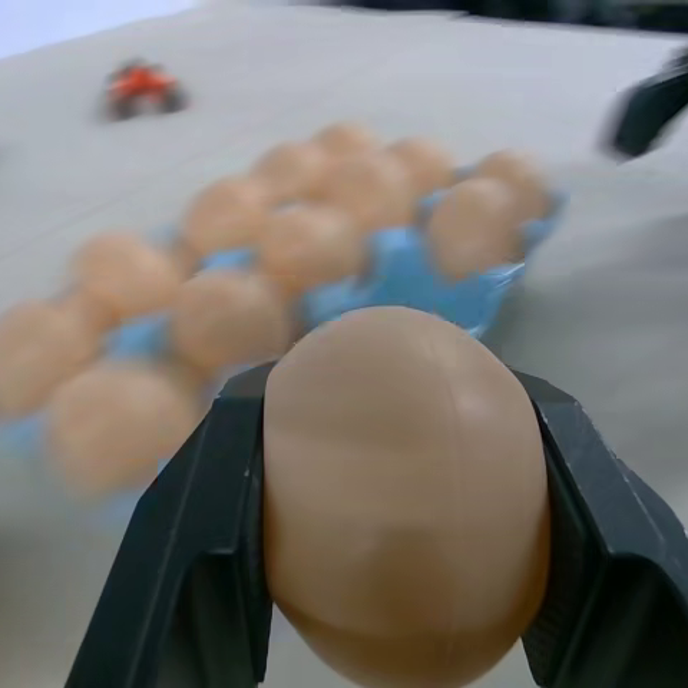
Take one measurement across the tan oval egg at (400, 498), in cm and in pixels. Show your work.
Real size: about 3.3 cm
Opposite edges: (264, 498), (548, 498)
Size in the image = 548 - 264 = 284 px
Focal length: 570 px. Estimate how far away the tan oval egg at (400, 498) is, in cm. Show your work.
Distance from the camera = focal length * real size / size in the image = 570 * 3.3 / 284 = 6.6 cm
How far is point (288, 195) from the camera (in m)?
0.243
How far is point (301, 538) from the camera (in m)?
0.064
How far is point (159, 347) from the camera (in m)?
0.174
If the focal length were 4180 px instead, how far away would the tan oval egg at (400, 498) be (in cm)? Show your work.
Distance from the camera = focal length * real size / size in the image = 4180 * 3.3 / 284 = 48.6 cm
